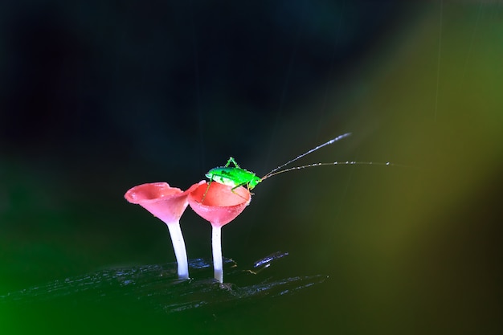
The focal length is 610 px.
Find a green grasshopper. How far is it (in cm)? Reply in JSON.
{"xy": [253, 179], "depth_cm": 23.3}
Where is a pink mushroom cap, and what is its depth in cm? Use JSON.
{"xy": [161, 199], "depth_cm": 19.6}
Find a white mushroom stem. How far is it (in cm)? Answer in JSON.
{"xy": [179, 249], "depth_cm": 22.2}
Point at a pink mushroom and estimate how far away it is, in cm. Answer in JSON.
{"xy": [218, 213], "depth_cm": 19.4}
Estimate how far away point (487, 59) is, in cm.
32.7
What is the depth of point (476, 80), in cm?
32.8
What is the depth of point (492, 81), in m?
0.323
